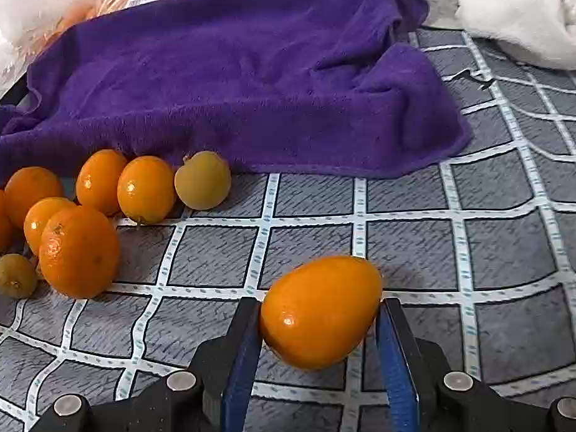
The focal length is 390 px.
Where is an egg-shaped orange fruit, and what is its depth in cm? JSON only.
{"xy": [320, 308], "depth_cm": 10.4}
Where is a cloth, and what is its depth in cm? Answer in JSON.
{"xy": [296, 75], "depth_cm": 24.3}
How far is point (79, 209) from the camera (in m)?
0.15
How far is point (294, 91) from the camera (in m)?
0.23
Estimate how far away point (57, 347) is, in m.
0.14
